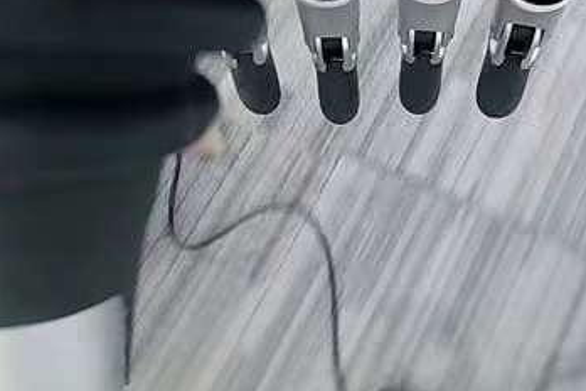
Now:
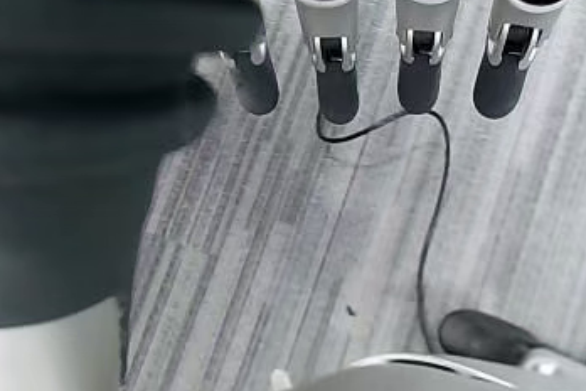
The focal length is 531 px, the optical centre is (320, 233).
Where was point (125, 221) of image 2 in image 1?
on the gripper
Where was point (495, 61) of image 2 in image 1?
on the gripper
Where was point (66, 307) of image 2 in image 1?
on the gripper
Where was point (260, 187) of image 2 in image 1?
out of view
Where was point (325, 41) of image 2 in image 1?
on the gripper
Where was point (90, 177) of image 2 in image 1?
on the gripper
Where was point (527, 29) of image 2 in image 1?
on the gripper
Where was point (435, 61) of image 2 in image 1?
on the gripper
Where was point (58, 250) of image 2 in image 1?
on the gripper
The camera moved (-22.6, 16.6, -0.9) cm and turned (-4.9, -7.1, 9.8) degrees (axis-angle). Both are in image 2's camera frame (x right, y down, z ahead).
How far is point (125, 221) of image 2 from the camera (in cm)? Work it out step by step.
In image 1: it moves with the camera, so can't triangulate
Estimated depth ≈ 6.9 cm
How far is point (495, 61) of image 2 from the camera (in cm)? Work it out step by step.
In image 1: it moves with the camera, so can't triangulate
Estimated depth ≈ 15.2 cm
